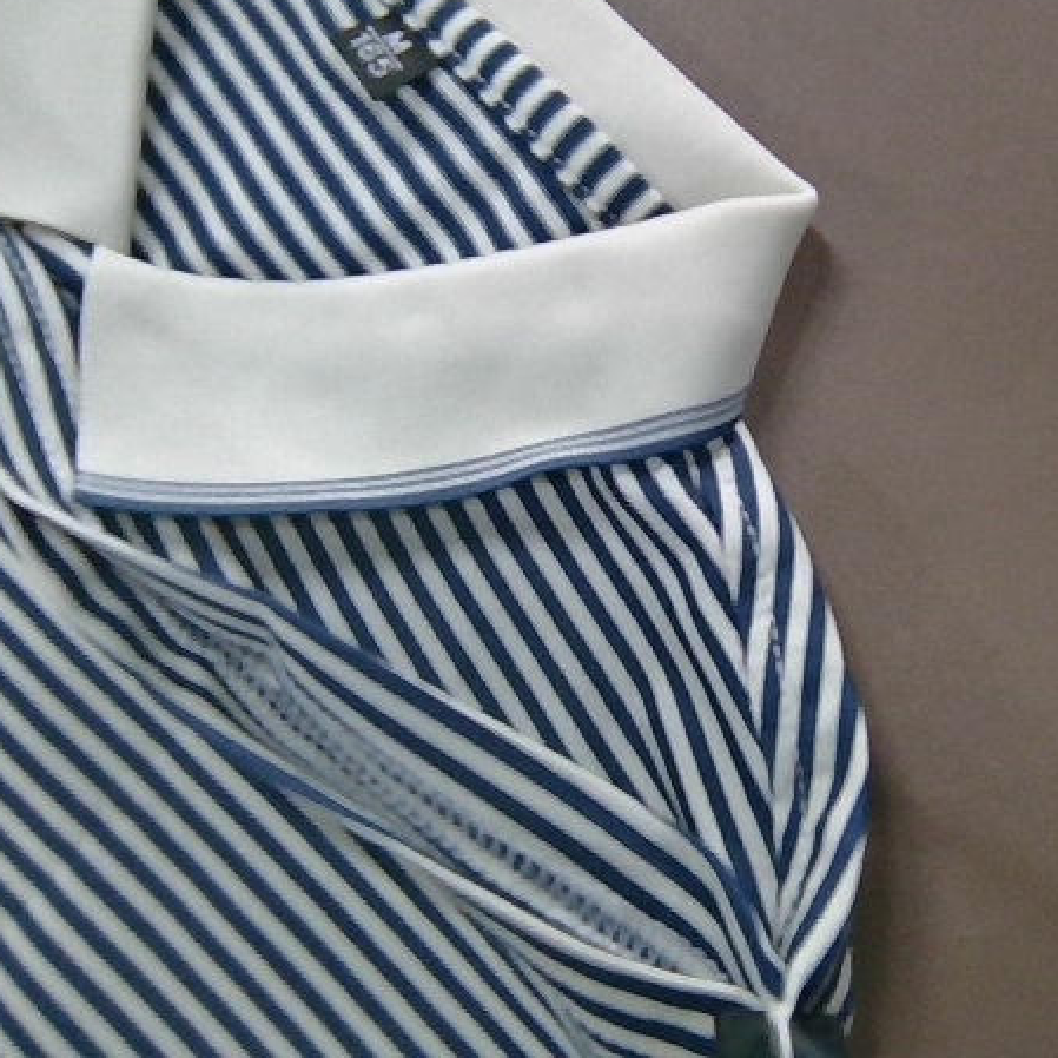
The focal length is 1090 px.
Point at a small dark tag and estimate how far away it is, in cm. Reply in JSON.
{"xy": [387, 55], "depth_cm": 20.2}
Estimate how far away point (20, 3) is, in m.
0.20
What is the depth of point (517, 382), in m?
0.19
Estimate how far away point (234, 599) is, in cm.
18.6
